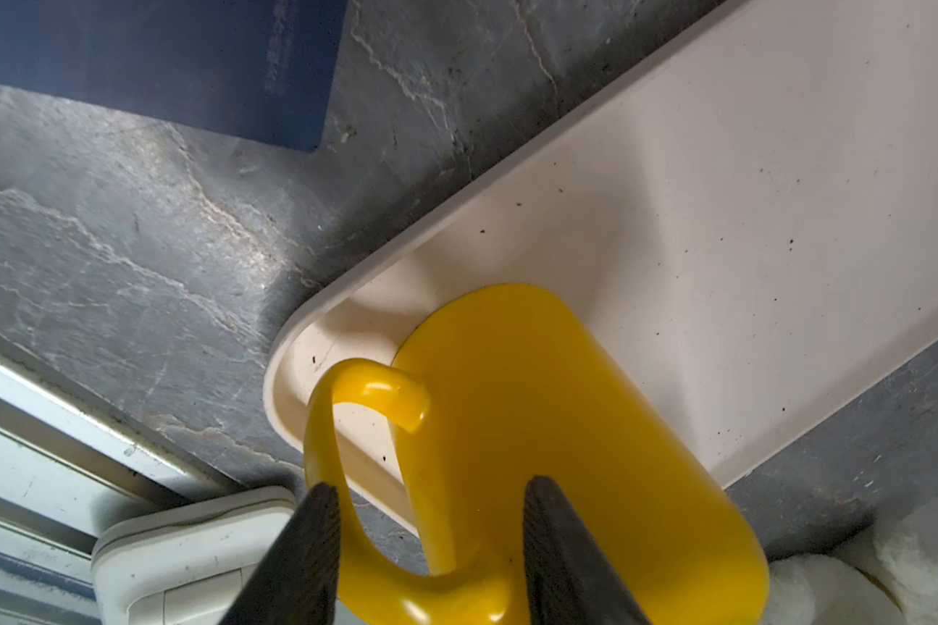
| the tray at pixel (836, 167) lateral position vs fingertips | right 16.8 cm |
